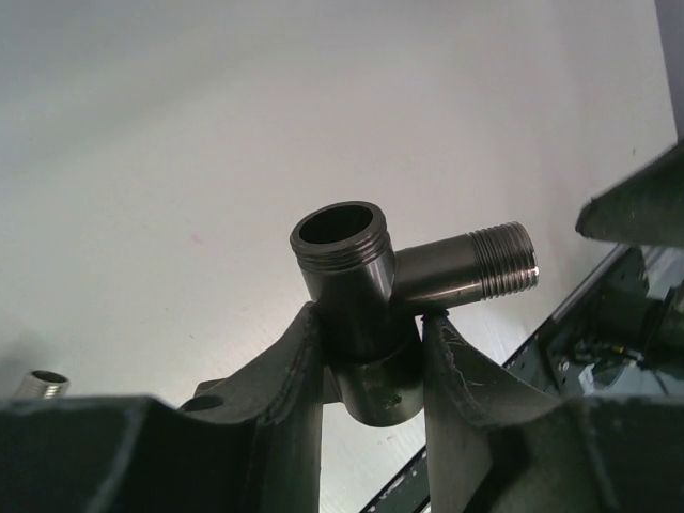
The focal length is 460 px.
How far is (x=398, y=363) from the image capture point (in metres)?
0.130

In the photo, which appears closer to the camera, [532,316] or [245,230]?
[245,230]

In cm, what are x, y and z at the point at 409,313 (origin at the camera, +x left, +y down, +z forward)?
(-1.9, 1.6, 12.6)

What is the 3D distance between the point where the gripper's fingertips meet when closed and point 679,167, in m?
0.136

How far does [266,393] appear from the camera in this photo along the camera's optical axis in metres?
0.080

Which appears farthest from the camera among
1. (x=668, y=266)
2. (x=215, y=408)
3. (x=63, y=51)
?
(x=668, y=266)

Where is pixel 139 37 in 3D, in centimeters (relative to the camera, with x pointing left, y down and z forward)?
(11.0, -12.0, 26.1)

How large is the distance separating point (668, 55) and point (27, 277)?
70.7 cm

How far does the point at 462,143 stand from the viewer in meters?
0.381

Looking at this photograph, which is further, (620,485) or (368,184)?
(368,184)

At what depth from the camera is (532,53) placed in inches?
16.13

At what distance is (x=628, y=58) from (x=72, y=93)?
53.6cm

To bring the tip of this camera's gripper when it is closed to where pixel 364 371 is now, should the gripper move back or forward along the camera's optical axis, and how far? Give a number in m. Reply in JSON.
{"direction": "back", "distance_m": 0.020}

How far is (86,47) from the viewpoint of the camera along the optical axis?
0.250 meters

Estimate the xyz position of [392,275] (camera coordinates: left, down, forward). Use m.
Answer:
(-0.014, 0.005, 0.122)

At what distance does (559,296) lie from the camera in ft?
1.546

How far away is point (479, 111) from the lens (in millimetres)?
386

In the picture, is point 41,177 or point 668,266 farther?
point 668,266

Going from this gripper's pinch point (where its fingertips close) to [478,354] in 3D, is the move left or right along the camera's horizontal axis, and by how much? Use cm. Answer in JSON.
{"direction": "right", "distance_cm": 1.8}

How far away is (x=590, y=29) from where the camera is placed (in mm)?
446

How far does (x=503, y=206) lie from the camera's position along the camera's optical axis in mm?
414

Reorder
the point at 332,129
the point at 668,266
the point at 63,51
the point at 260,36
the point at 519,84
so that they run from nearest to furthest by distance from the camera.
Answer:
the point at 63,51 → the point at 260,36 → the point at 332,129 → the point at 519,84 → the point at 668,266

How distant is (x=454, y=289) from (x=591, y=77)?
1.482ft

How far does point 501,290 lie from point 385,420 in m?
0.054

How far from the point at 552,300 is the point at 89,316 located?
414 millimetres

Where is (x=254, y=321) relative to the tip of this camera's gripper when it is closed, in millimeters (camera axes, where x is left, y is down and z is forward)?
(69, 25, 163)

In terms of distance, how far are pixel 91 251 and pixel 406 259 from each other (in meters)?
0.207
